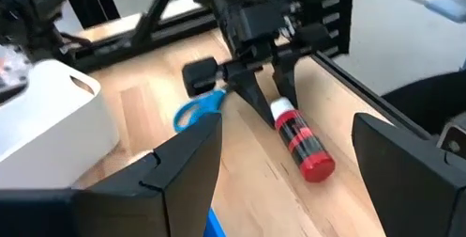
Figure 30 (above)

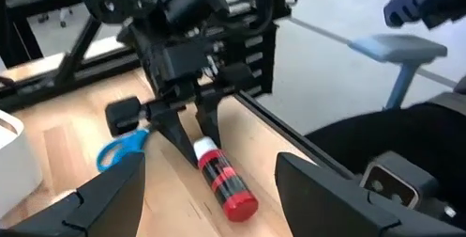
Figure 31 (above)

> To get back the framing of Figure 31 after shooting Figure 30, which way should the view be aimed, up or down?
Up
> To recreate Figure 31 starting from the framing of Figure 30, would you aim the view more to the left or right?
Right
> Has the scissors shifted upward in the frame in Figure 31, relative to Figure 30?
No
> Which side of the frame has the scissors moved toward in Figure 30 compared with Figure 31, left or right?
Right
